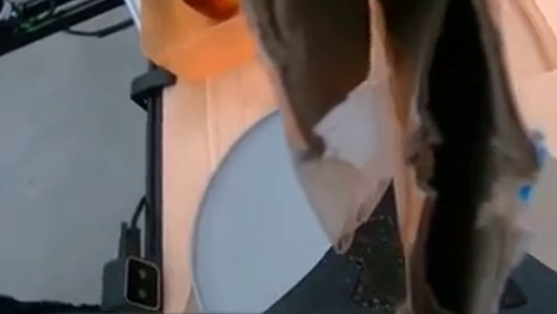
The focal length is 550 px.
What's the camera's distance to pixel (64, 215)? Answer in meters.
1.82m.

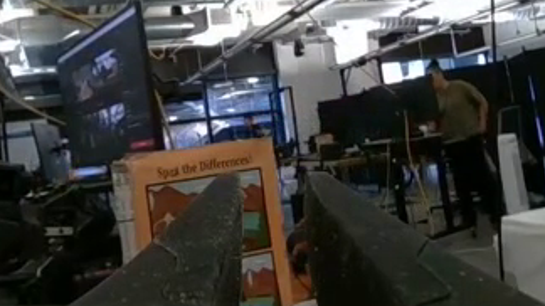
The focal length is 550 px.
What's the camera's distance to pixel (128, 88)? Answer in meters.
1.30m.

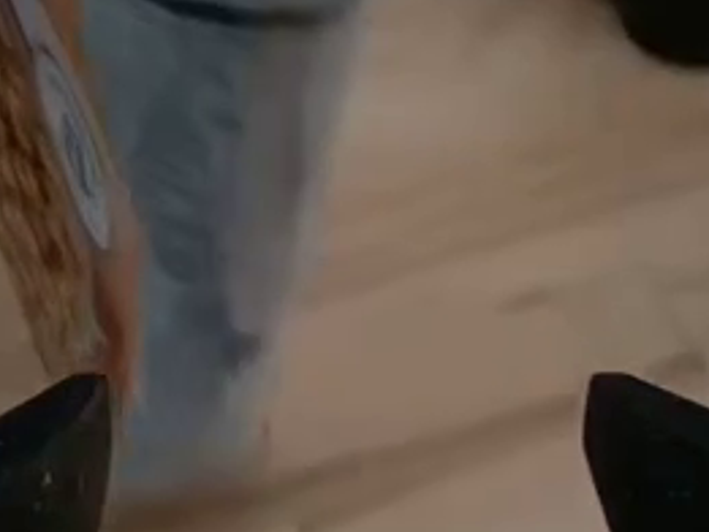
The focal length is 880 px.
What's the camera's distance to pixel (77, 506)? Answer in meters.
0.09m.

